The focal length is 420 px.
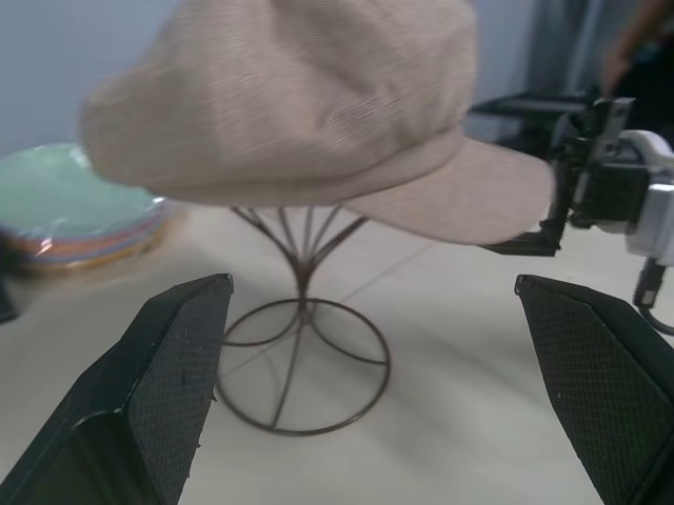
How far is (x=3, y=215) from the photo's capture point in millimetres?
423

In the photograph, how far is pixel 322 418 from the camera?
1.042 feet

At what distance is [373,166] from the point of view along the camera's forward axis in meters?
0.181

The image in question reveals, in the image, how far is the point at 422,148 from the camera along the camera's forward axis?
19.2 centimetres

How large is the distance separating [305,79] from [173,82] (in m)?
0.049

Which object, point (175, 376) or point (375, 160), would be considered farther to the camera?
point (375, 160)

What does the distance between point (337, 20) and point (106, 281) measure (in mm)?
406

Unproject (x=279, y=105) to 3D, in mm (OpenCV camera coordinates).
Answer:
(-21, -55, 151)

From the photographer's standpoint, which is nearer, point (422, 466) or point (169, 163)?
point (169, 163)

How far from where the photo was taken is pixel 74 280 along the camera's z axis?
1.473 feet

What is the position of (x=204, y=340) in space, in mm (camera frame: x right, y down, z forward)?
(-27, 17, 84)

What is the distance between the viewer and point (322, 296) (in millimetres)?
432

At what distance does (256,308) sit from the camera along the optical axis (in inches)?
16.17

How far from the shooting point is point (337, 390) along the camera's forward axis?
0.338 m

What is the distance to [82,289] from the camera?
0.437 m

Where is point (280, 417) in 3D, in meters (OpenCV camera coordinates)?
(-0.043, 0.124, 0.318)

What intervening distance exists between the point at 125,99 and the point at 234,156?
0.192 ft

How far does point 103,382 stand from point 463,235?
0.546 feet

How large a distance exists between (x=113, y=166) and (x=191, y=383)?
151mm

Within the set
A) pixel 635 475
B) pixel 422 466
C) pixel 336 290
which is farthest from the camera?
pixel 336 290

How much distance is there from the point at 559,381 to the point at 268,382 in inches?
11.40

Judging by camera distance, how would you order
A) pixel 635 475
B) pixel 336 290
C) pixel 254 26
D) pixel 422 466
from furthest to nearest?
pixel 336 290
pixel 422 466
pixel 254 26
pixel 635 475
